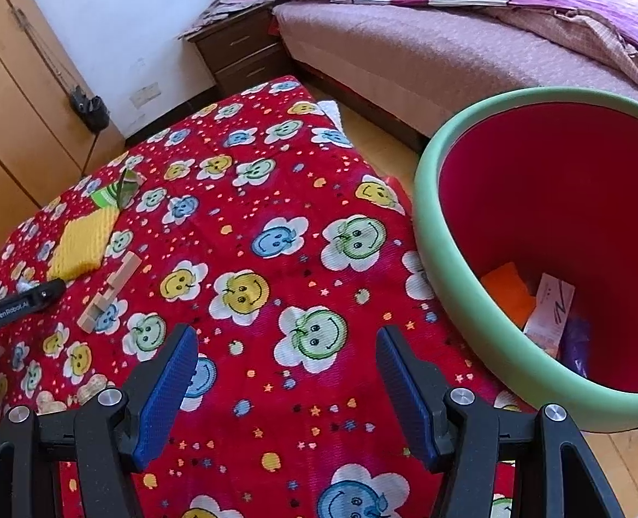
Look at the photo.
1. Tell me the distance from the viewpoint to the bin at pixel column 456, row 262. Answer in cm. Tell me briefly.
About 13.7 centimetres.
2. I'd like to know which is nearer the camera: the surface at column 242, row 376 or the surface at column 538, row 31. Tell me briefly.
the surface at column 242, row 376
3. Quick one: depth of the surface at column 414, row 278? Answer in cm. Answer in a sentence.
The surface at column 414, row 278 sits about 16.3 centimetres away.
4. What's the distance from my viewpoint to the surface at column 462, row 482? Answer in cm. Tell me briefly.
Roughly 5.1 centimetres.
